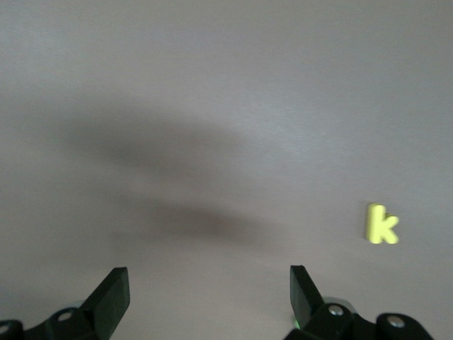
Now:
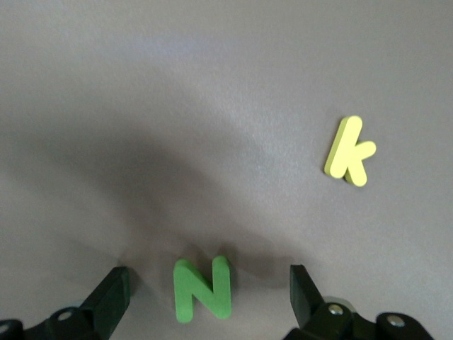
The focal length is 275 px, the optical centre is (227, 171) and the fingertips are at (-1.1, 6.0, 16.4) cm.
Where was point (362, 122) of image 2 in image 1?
[386, 208]
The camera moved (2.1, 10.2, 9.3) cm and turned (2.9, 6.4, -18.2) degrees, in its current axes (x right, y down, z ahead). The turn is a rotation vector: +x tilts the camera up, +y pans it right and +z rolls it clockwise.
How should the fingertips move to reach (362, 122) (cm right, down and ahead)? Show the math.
In image 1: (386, 208)
Lens distortion: small
With the camera's turn undone = (386, 208) rotated by (-2.9, -6.4, 18.2) degrees = (329, 261)
Shift in y = 261 - 122 = 139 px
Pixels from centre = 261 - 171 = 90 px
Depth = (focal length * move down - pixels from centre * move ahead) / shift = (275 * 10.2 - 90 * 9.3) / 139 = (2805 - 837) / 139 = 1968 / 139 = 14.2 cm
Right of the camera = (x - centre x) * depth / focal length = (362 - 227) * 14.2 / 275 = 7.0 cm
Down from the camera = (y - centre y) * depth / focal length = (122 - 171) * 14.2 / 275 = -2.5 cm
From the fingertips = (right, down, depth) - fingertips = (7.0, -2.5, 14.2) - (-1.1, 6.0, 16.4) = (8.1, -8.5, -2.2) cm
Would the fingertips close on that exact spot? no
